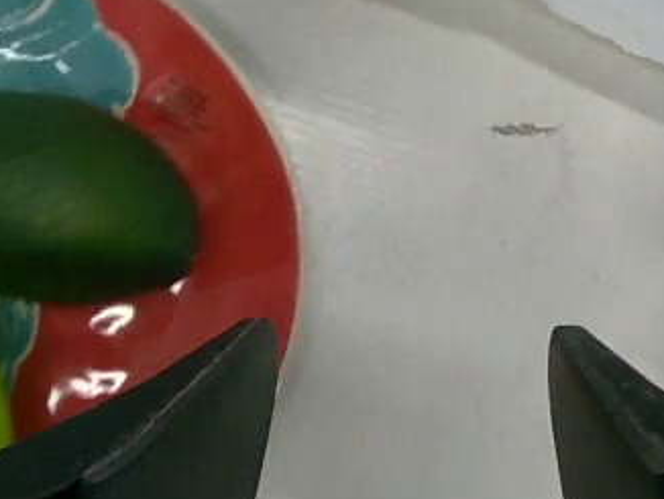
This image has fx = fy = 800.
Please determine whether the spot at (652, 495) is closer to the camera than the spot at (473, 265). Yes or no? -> Yes.
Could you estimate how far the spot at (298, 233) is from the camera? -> 26.6 centimeters.
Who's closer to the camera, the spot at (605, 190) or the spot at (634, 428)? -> The spot at (634, 428).
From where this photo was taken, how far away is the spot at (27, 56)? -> 26.7 centimeters.
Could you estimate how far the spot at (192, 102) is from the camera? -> 26.9 centimeters.
